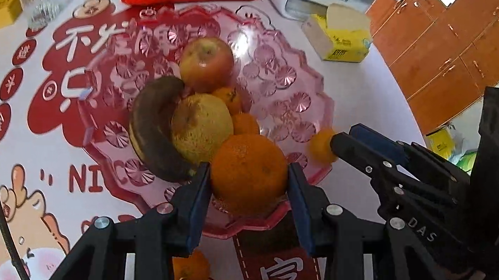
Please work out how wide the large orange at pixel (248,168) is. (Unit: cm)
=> 3.9 centimeters
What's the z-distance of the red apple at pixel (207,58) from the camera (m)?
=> 0.233 meters
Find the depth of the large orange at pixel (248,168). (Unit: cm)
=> 10.2 centimeters
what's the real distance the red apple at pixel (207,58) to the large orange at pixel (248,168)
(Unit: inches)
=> 6.4 inches
